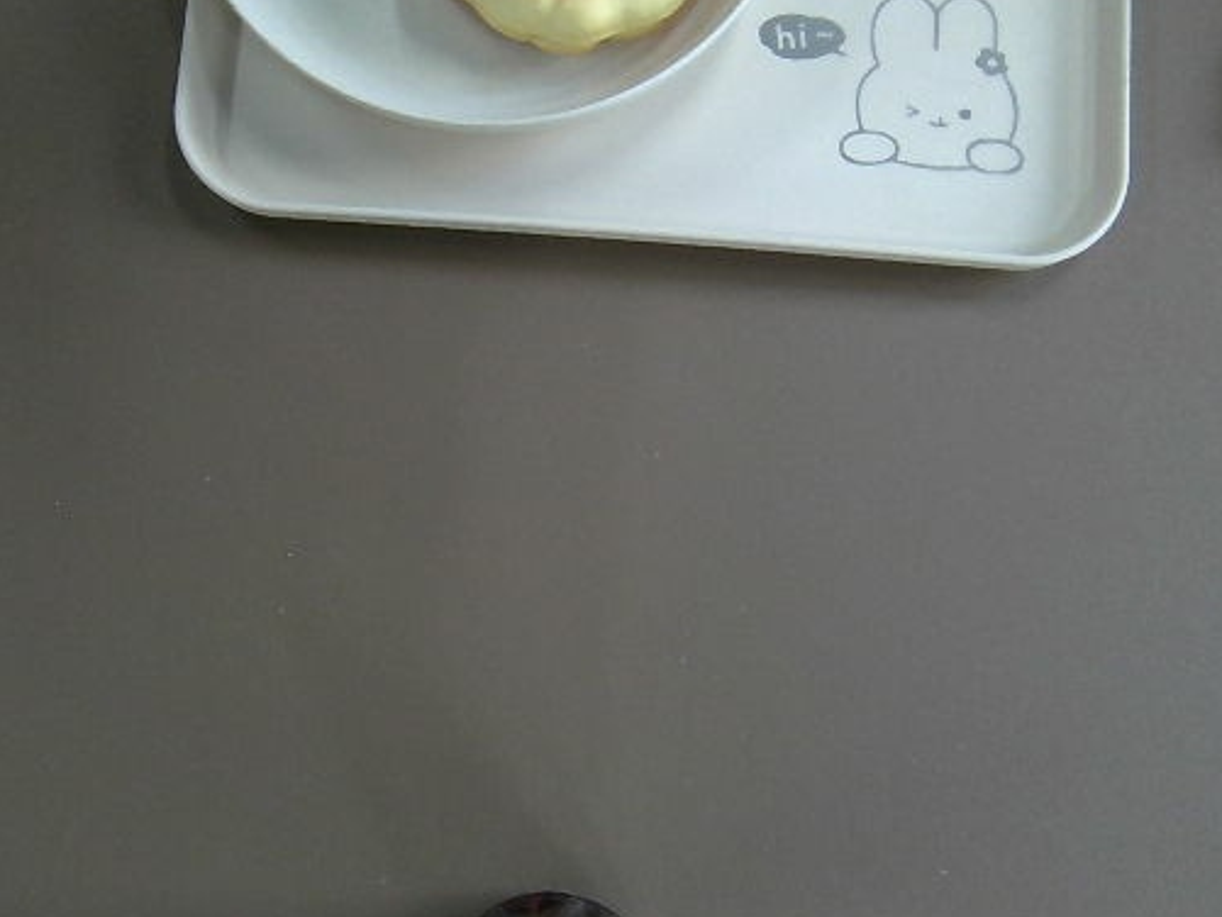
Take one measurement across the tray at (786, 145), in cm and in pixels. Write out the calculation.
Real size ≈ 31.1 cm
Opposite edges: (176, 130), (1128, 130)
Apparent size = 1128 - 176 = 952 px
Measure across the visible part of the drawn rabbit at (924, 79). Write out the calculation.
Real size ≈ 4.9 cm
Opposite edges: (863, 76), (1009, 84)
Apparent size = sqrt((1009 - 863)^2 + (84 - 76)^2) = 146 px
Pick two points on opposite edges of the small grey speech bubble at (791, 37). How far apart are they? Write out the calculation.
Real size ≈ 2.9 cm
Opposite edges: (759, 37), (845, 37)
Apparent size = 845 - 759 = 86 px
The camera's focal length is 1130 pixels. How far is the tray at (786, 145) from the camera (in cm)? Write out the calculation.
Depth = focal length * real size / apparent size = 1130 * 31.1 / 952 = 36.9 cm
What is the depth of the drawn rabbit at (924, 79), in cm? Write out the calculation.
Depth = focal length * real size / apparent size = 1130 * 4.9 / 146 = 37.9 cm
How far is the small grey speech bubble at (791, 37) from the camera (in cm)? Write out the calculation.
Depth = focal length * real size / apparent size = 1130 * 2.9 / 86 = 38.1 cm
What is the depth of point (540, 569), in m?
0.358
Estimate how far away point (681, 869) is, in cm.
34.6
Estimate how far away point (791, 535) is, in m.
0.359
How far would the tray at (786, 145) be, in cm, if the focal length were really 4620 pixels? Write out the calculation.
Depth = focal length * real size / apparent size = 4620 * 31.1 / 952 = 150.9 cm
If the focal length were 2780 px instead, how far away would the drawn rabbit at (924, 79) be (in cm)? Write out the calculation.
Depth = focal length * real size / apparent size = 2780 * 4.9 / 146 = 93.3 cm
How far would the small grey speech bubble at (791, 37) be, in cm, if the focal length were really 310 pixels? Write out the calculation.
Depth = focal length * real size / apparent size = 310 * 2.9 / 86 = 10.5 cm
